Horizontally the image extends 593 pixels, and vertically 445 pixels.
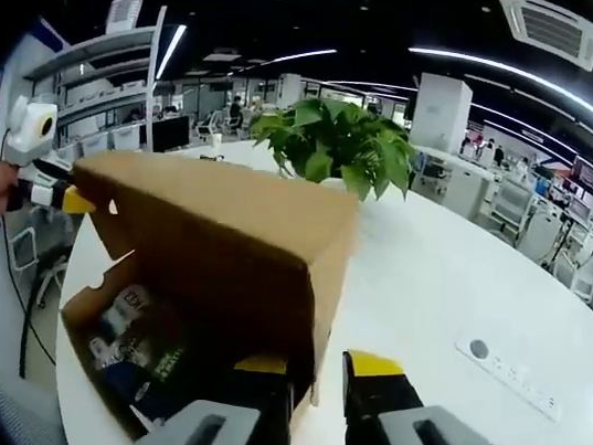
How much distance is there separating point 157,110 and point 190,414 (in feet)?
22.323

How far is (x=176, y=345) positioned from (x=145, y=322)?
0.054 metres

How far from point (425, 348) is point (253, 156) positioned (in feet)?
3.643

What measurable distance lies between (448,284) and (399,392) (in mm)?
439

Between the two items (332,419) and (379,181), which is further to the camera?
(379,181)

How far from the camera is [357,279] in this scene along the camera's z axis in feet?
1.309

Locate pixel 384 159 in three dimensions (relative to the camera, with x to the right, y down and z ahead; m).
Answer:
(0.177, -0.131, 0.439)

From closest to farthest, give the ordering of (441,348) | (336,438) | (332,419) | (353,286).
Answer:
(336,438), (332,419), (441,348), (353,286)

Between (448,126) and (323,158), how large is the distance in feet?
17.287

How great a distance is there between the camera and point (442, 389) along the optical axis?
0.202 meters

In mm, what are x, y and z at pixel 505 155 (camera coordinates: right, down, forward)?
(5173, -1895, 3947)

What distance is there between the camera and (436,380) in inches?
8.49

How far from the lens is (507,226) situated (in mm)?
1961

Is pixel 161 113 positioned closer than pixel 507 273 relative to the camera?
No

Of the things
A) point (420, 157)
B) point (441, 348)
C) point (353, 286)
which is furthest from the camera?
point (420, 157)

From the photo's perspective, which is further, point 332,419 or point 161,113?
point 161,113

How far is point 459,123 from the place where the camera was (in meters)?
3.971

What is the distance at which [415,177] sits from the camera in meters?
3.709

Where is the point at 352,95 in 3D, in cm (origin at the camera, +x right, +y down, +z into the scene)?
(145.5, -354.0, 561.0)

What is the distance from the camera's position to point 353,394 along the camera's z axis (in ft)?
0.213

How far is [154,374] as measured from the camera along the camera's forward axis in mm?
153

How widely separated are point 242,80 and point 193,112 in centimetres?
160.1

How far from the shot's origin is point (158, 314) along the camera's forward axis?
22.0cm
